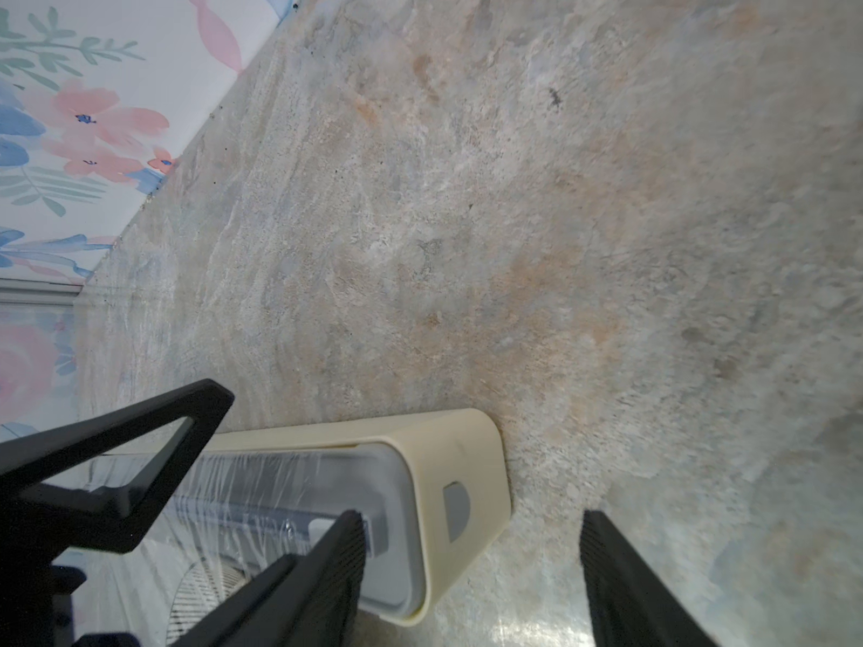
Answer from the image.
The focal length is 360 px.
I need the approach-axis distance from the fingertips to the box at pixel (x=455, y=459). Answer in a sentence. Looking down the gripper's axis, the fingertips are behind the box at pixel (x=455, y=459) by 0.031 meters.
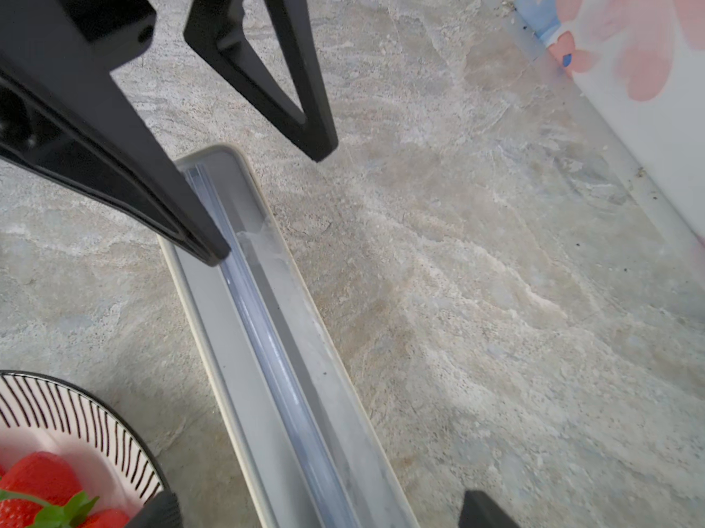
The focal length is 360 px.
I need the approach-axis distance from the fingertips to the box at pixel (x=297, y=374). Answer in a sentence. Looking down the gripper's axis, the fingertips are behind the box at pixel (x=297, y=374) by 0.051 meters.
